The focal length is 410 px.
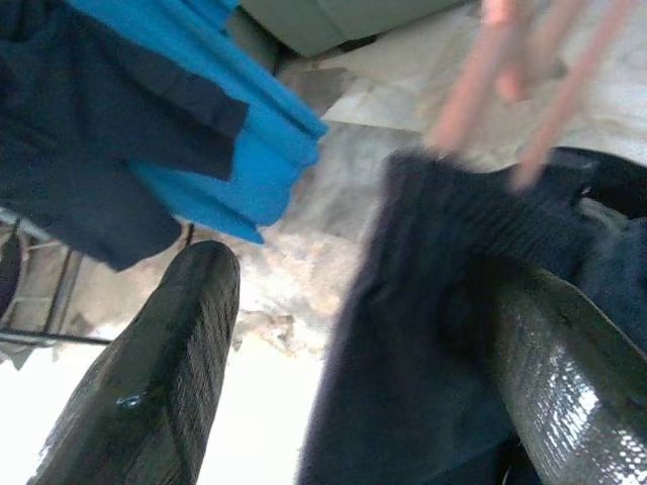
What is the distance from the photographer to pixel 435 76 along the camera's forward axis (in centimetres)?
96.8

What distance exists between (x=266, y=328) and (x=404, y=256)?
944mm

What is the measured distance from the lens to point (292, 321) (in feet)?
3.136

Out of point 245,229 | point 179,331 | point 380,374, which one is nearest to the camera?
point 179,331

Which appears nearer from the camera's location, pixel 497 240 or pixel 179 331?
pixel 179 331

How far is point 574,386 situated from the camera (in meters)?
0.062

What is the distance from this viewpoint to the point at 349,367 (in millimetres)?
83

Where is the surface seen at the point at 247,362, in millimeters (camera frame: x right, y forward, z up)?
(-190, 991, -290)

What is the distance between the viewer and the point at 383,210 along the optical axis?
0.271 ft

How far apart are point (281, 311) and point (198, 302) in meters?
0.928

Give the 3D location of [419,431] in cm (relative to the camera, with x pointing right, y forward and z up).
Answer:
(2.2, 9.6, -4.5)

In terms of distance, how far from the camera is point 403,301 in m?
0.086

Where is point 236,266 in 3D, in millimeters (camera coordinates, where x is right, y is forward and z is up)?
(-21, 95, -6)

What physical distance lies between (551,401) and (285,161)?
889mm

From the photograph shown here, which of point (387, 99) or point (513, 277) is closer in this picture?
point (513, 277)

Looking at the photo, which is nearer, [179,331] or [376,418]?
[179,331]

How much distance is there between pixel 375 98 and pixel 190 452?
107.2cm

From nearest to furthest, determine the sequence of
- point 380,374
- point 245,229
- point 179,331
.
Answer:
1. point 179,331
2. point 380,374
3. point 245,229

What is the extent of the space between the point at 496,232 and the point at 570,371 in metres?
0.037

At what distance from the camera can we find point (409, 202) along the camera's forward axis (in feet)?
0.264

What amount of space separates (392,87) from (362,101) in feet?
0.281

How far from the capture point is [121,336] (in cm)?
6.5

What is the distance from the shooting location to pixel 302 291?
3.173ft
